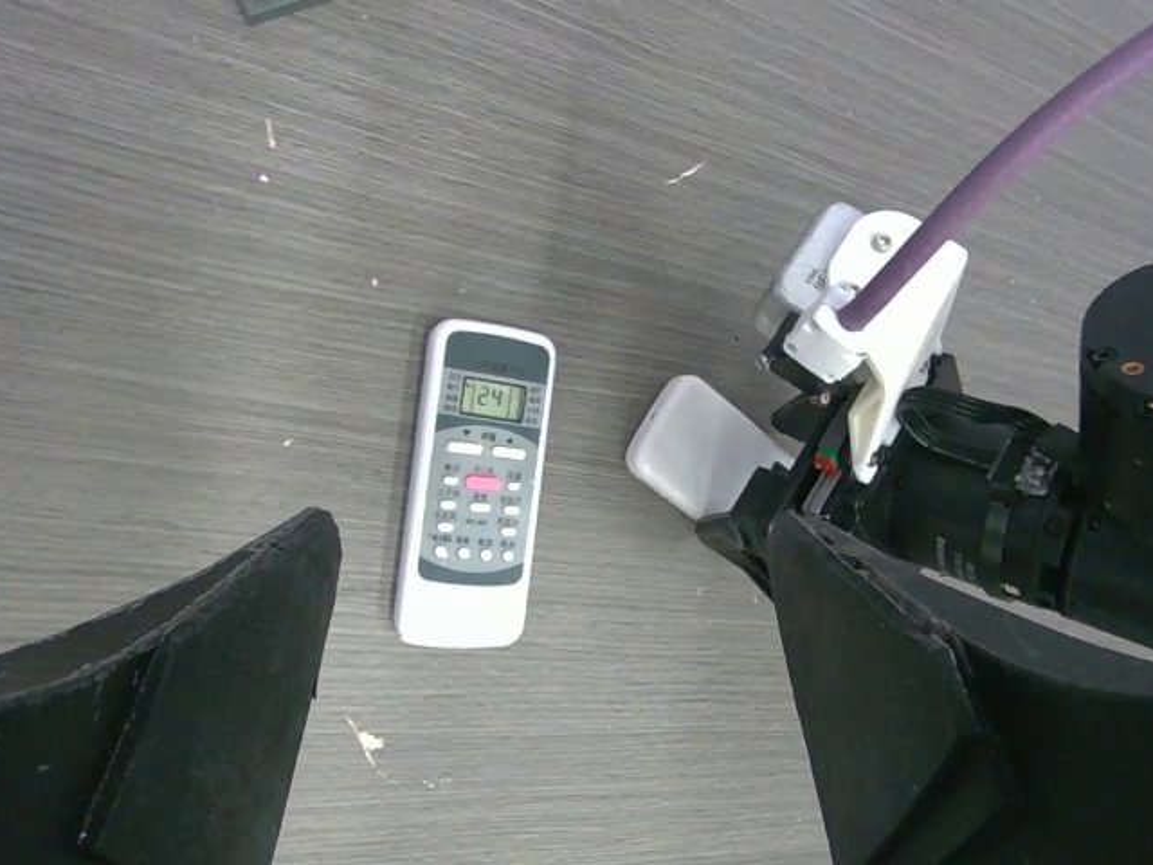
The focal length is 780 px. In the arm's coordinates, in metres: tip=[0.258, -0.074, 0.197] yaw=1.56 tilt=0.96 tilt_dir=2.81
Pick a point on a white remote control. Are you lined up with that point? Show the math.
White remote control: pixel (489, 368)
Where the gripper would land if lowered vertically: (382, 486)
Error right in the image ≈ 0.039 m
Error up in the image ≈ 0.048 m
Image right, in the arm's axes = (cos(yaw), sin(yaw)) = (cos(1.56), sin(1.56)) = (0.011, 1.000)
Image up, in the arm's axes = (-sin(yaw), cos(yaw)) = (-1.000, 0.011)
Move = error right * image right + error up * image up = 0.039 * (0.011, 1.000) + 0.048 * (-1.000, 0.011) = (-0.048, 0.040) m
Goal = tip + move = (0.258, -0.074) + (-0.048, 0.040) = (0.210, -0.034) m
Distance to move = sqrt((-0.048)^2 + 0.040^2) = 0.062 m
Lined up (within 0.02 m)? 0.062 >= 0.02, so no
